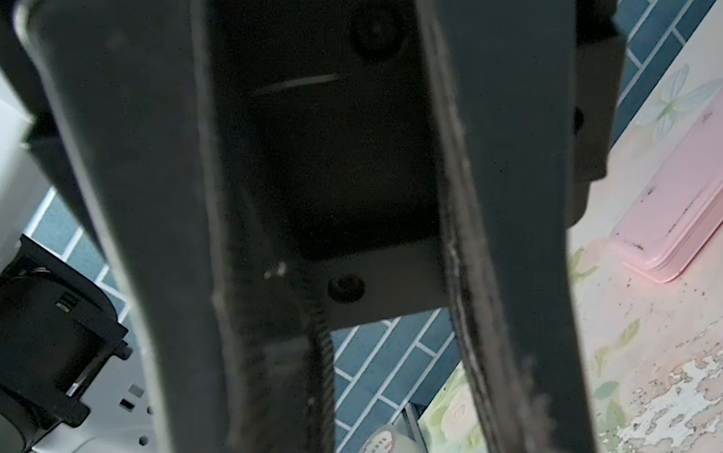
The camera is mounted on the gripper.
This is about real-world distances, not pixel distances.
How far would I have to move to get from the point at (x=51, y=400) to the point at (x=439, y=380) in a straight line? Answer: 515 mm
For this image, is the camera closer to the point at (x=439, y=380) or not, when compared with the point at (x=4, y=202)? (yes/no) Answer: no
depth check: the point at (x=508, y=12) beyond the point at (x=87, y=302)? (yes/no) Answer: no
Is the point at (x=51, y=400) less than 600 mm away from where the picture was taken? (yes/no) Answer: yes
Which is closer: the point at (x=38, y=305), the point at (x=415, y=386)? Answer: the point at (x=38, y=305)
How much is the distance from the point at (x=38, y=305) to the point at (x=508, y=12)? Answer: 325 mm
need distance the point at (x=4, y=202) to the point at (x=415, y=386) Answer: 593 mm
